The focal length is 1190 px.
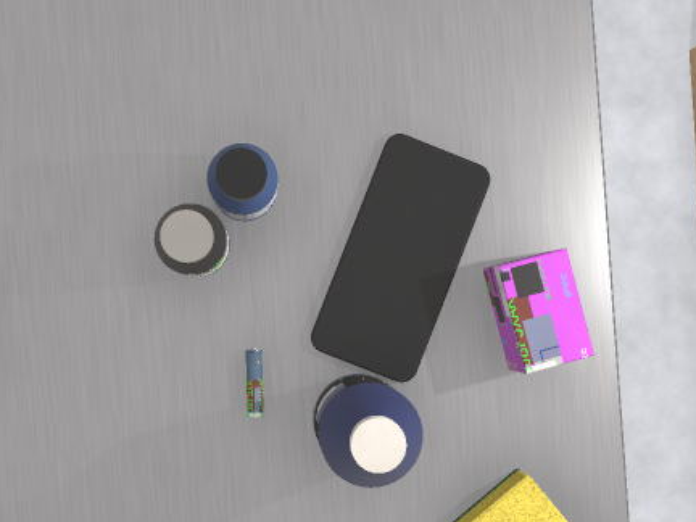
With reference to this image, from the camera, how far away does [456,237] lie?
2.590 feet

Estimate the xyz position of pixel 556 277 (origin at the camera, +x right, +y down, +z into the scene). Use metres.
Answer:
(0.130, 0.011, 0.745)

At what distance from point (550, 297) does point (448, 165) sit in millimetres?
114

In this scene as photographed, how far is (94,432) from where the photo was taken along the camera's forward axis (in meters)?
0.777

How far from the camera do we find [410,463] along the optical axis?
68.0cm

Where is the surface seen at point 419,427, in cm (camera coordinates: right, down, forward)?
(4.1, 9.6, 68.4)

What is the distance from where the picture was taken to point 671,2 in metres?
1.602

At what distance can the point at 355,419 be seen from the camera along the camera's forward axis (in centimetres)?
66.1

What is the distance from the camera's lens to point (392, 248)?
0.786 meters

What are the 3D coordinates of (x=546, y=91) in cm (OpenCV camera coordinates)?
(13.3, -11.3, 80.5)

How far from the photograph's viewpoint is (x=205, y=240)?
68.2cm

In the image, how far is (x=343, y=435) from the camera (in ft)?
2.174

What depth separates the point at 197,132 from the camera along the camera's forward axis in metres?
0.789
